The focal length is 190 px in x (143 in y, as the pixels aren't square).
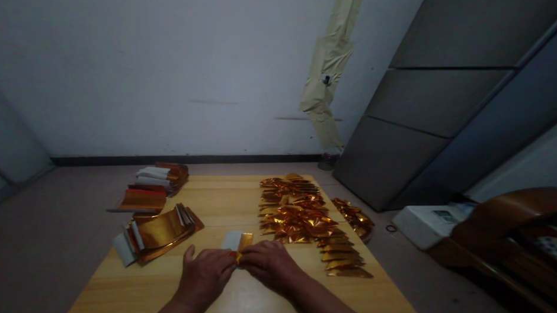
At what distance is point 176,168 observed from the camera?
595 millimetres

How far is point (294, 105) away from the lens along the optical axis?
5.308 feet

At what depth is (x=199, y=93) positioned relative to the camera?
1.394 meters

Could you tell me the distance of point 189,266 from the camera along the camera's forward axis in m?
0.304

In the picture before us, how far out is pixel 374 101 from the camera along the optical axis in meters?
1.331

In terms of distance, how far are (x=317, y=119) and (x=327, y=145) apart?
39.1 centimetres

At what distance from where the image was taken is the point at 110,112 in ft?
4.266

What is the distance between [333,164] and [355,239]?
1456mm

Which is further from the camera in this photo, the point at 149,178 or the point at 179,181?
the point at 179,181

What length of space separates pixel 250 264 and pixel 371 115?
52.76 inches

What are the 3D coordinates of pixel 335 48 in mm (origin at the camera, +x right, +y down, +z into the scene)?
(375, -973, 1440)

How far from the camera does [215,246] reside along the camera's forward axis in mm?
398

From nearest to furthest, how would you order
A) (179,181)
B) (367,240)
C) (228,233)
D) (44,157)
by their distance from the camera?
(228,233), (179,181), (367,240), (44,157)

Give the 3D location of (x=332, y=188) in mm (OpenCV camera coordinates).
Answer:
(448, 358, 1599)

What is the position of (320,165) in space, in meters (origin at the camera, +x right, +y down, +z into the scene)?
(0.414, 0.129, 1.928)

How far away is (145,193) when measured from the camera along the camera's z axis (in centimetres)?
50.9

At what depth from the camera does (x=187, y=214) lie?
43.3cm

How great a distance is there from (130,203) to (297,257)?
0.518 m

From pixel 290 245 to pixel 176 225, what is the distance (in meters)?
0.291

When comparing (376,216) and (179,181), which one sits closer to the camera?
(179,181)

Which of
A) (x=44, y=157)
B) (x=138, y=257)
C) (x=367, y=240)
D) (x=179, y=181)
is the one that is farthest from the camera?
(x=44, y=157)

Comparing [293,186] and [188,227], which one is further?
[293,186]

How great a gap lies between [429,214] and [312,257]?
1.116 meters
